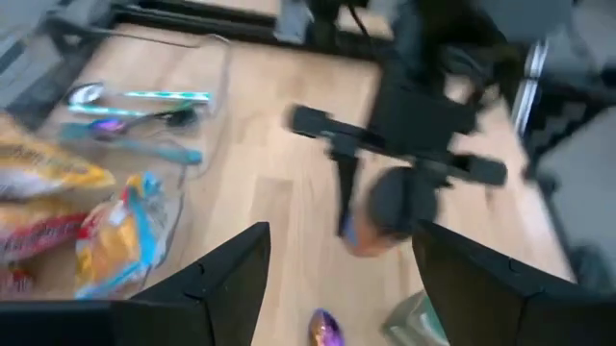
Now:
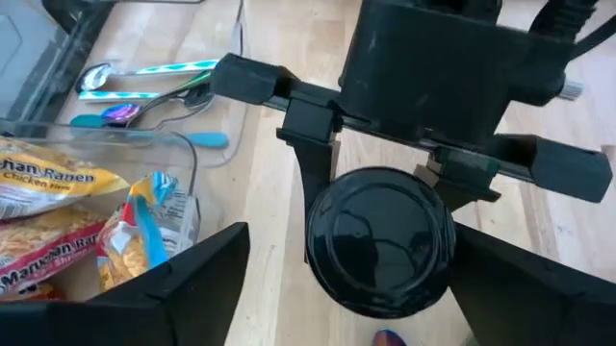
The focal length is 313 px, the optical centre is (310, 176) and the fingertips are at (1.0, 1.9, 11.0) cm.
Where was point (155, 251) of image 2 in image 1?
[143, 230]
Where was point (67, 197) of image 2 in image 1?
[62, 185]
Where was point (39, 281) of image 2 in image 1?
[22, 258]
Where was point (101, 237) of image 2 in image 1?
[91, 219]
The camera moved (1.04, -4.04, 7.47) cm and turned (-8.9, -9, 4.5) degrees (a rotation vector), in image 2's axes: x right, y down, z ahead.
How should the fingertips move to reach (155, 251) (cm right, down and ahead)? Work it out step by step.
Same point in image 1: (143, 230)
Lens distortion: small
Without the rotation = (143, 230) rotated by (8.9, 9, -4.5) degrees = (206, 189)
Parallax in y = 189 - 251 = -62 px
Pixels from centre = 189 - 176 = 13 px
Depth = (focal length * move down - pixels from centre * move ahead) / parallax = (313 * (-4.04) - 13 * 7.47) / (-62) = (-1264.52 - 97.11) / (-62) = -1361.63 / (-62) = 22.0 cm
Right of the camera: about -11.1 cm
Down from the camera: about 5.3 cm
From the fingertips = (right, down, depth) - fingertips = (-11.1, 5.3, 22.0) - (1.0, 1.9, 11.0) = (-12.1, 3.4, 11.0) cm
Between the fingers? no
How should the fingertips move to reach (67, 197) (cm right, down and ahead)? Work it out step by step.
Same point in image 1: (62, 185)
Lens distortion: small
Without the rotation = (62, 185) rotated by (8.9, 9, -4.5) degrees = (133, 153)
Parallax in x = 133 - 67 = 66 px
Pixels from centre = 133 - 310 = -177 px
Depth = (focal length * move right - pixels from centre * move ahead) / parallax = (313 * 1.04 - (-177) * 7.47) / 66 = (325.52 - (-1322.19)) / 66 = 1647.71 / 66 = 25.0 cm
Right of the camera: about -19.7 cm
Down from the camera: about 1.7 cm
From the fingertips = (right, down, depth) - fingertips = (-19.7, 1.7, 25.0) - (1.0, 1.9, 11.0) = (-20.7, -0.2, 14.0) cm
Between the fingers? no
